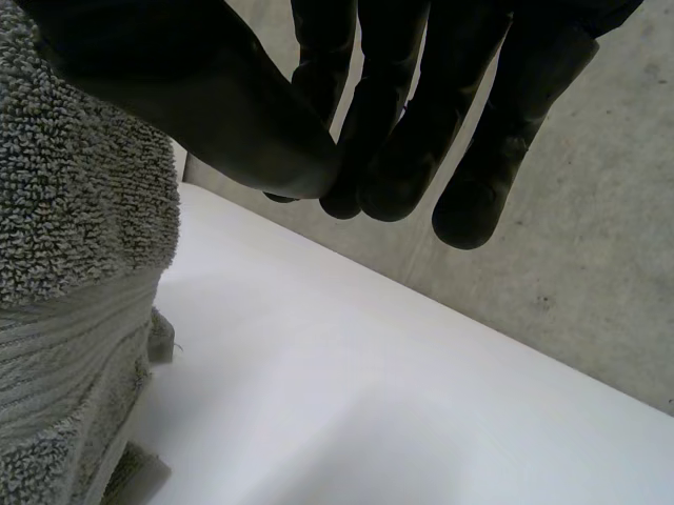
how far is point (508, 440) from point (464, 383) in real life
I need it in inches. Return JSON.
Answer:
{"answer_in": 3.2}
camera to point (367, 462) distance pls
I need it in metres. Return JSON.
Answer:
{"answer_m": 0.331}
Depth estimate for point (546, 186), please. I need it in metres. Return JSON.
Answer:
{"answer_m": 0.588}
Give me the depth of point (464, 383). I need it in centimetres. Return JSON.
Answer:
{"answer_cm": 47.3}
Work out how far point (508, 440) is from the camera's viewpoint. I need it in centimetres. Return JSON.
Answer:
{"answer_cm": 40.3}
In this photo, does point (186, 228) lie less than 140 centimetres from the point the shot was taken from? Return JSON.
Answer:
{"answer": true}
